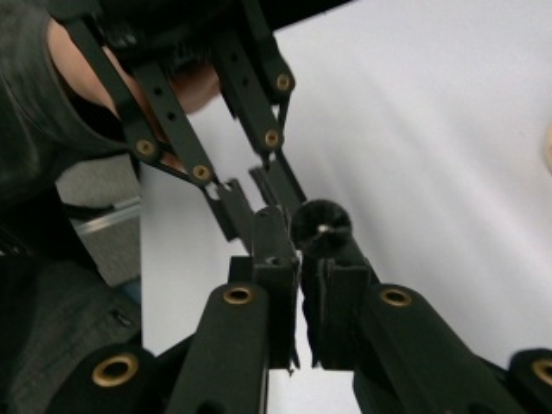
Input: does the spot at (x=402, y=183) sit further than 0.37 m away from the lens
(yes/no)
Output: no
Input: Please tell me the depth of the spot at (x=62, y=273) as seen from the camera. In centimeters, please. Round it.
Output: approximately 36 cm
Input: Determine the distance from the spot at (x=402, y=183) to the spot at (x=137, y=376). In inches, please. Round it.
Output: approximately 10 in
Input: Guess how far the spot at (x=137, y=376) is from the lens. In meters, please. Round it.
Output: approximately 0.05 m
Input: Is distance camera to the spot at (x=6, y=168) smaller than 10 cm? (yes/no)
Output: no
